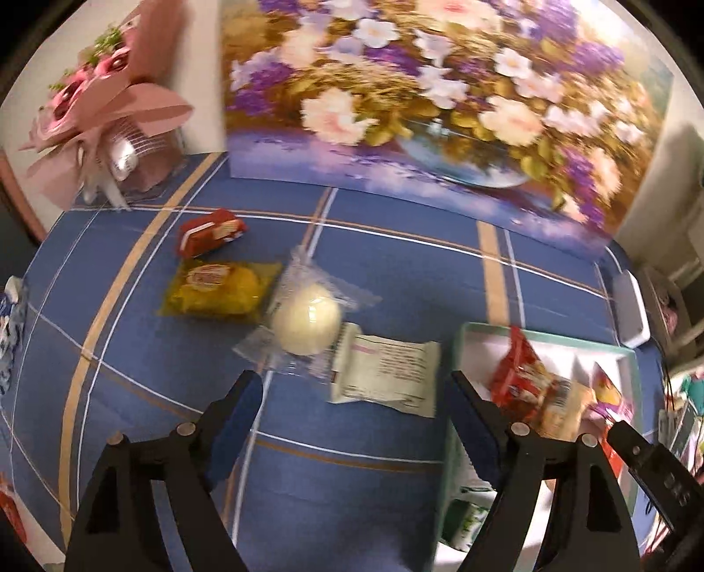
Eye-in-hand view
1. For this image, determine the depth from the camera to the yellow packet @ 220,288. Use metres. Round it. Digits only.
0.21
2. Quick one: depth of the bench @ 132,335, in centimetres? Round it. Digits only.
22
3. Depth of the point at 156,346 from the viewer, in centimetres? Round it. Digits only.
21
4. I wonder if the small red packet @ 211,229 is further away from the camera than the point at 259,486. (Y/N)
Y.
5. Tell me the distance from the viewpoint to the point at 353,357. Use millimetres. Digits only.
207
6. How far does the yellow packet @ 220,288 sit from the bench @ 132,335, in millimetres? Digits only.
132
